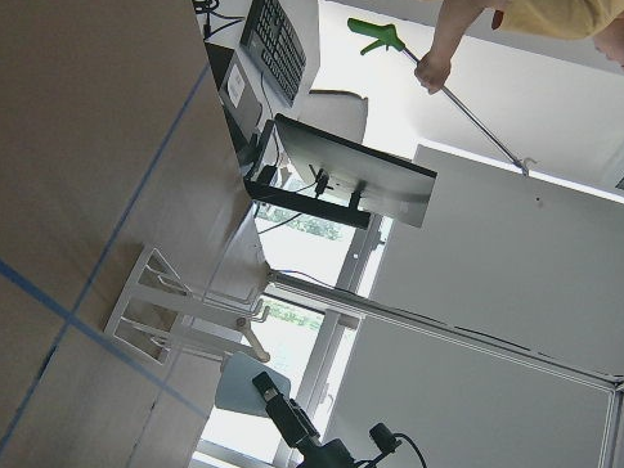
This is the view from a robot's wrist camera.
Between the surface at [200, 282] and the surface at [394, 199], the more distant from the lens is the surface at [394, 199].
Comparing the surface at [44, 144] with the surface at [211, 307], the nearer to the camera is the surface at [44, 144].
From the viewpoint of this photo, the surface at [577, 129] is 2581 mm away.
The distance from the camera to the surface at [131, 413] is 953 mm.
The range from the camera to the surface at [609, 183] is 2717 mm.
